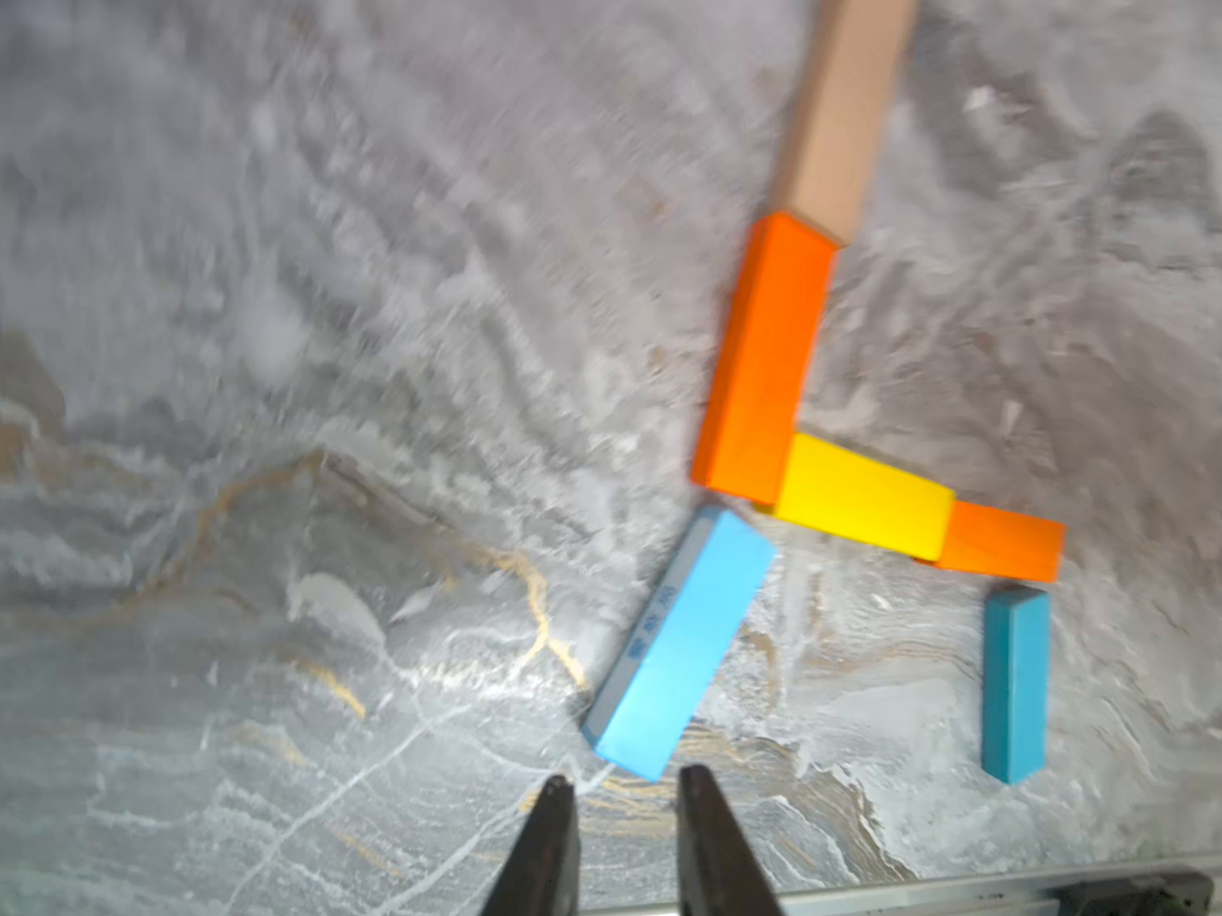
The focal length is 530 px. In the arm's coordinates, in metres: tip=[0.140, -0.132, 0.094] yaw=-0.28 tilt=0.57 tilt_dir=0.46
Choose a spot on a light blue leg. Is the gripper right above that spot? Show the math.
Light blue leg: at (679, 645)
Spot straight below the gripper: (517, 634)
Error right in the picture ≈ 0.050 m
Error up in the picture ≈ -0.007 m
Picture right, in the arm's axes = (cos(yaw), sin(yaw)) = (cos(-0.28), sin(-0.28)) = (0.961, -0.276)
Picture up, in the arm's axes = (-sin(yaw), cos(yaw)) = (0.276, 0.961)
Move = error right × picture right + error up × picture up = 0.050 × (0.961, -0.276) + (-0.007) × (0.276, 0.961) = (0.046, -0.021) m
Target = tip + move = (0.140, -0.132) + (0.046, -0.021) = (0.186, -0.153) m
Distance to move = √(0.046² + (-0.021)²) = 0.051 m
Lined up (within 0.02 m)? 0.051 ≥ 0.02, so no
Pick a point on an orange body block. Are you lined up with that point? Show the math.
Orange body block: at (1003, 542)
Spot straight below the gripper: (517, 634)
Error right in the picture ≈ 0.217 m
Error up in the picture ≈ 0.011 m
Picture right, in the arm's axes = (cos(yaw), sin(yaw)) = (cos(-0.28), sin(-0.28)) = (0.961, -0.276)
Picture up, in the arm's axes = (-sin(yaw), cos(yaw)) = (0.276, 0.961)
Move = error right × picture right + error up × picture up = 0.217 × (0.961, -0.276) + 0.011 × (0.276, 0.961) = (0.212, -0.049) m
Target = tip + move = (0.140, -0.132) + (0.212, -0.049) = (0.352, -0.181) m
Distance to move = √(0.212² + (-0.049)²) = 0.218 m
Lined up (within 0.02 m)? 0.218 ≥ 0.02, so no
